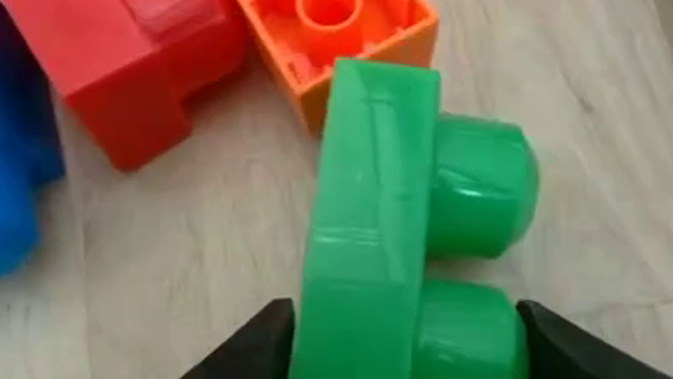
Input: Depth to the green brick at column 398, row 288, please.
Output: roughly 3.1 inches
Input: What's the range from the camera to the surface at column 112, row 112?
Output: roughly 4.2 inches
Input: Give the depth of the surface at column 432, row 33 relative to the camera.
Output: roughly 4.2 inches
